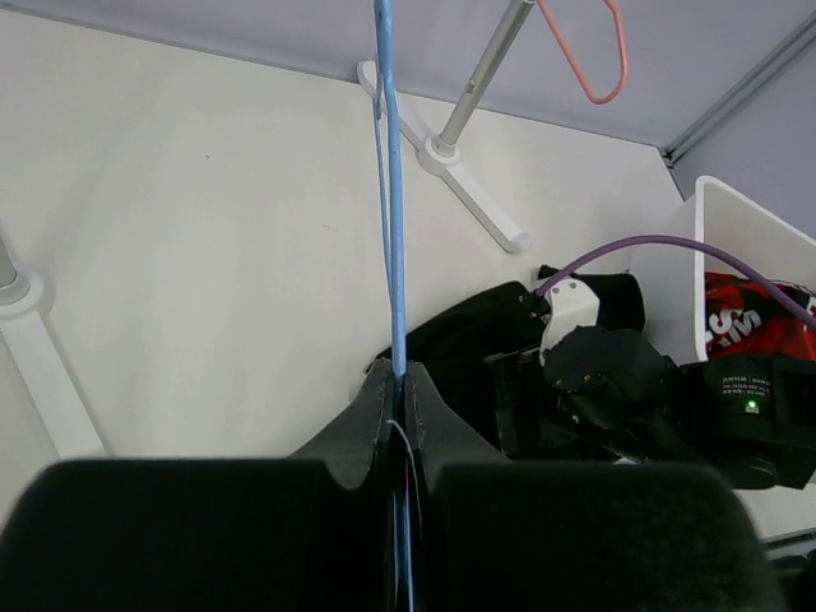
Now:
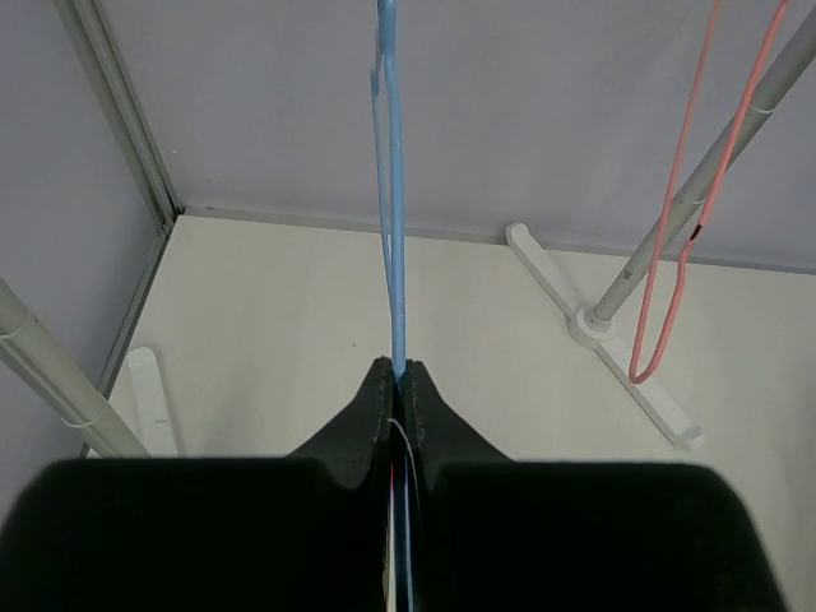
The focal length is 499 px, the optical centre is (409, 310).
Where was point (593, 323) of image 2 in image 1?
[440, 148]
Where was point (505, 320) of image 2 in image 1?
[360, 147]
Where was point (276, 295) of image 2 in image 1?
[110, 102]
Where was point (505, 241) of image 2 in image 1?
[357, 79]
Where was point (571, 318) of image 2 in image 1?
[420, 147]
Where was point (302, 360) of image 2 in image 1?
[150, 167]
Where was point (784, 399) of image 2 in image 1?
[587, 223]
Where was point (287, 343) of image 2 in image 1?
[130, 150]
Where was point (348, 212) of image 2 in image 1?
[189, 29]
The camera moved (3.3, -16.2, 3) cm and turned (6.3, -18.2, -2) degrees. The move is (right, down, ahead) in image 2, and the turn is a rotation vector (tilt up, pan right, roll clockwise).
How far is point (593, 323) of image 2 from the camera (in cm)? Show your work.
Match in image 1: (440, 148)
Lens distortion: small
With the camera's turn undone = (440, 148) rotated by (-6.3, 18.2, 2) degrees = (610, 202)
Disparity in y = 202 - 323 = -121 px
Pixels from centre = 202 - 310 = -108 px
Depth = (focal length × move down - pixels from centre × move ahead) / disparity = (499 × (-16.2) - (-108) × 3) / (-121) = (-8083.8 - (-324)) / (-121) = -7759.8 / (-121) = 64.1 cm
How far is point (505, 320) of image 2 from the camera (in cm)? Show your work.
Match in image 1: (360, 147)
Lens distortion: small
With the camera's turn undone = (360, 147) rotated by (-6.3, 18.2, 2) degrees = (524, 205)
Disparity in y = 205 - 320 = -115 px
Pixels from centre = 205 - 310 = -105 px
Depth = (focal length × move down - pixels from centre × move ahead) / disparity = (499 × (-16.2) - (-105) × 3) / (-115) = (-8083.8 - (-315)) / (-115) = -7768.8 / (-115) = 67.6 cm
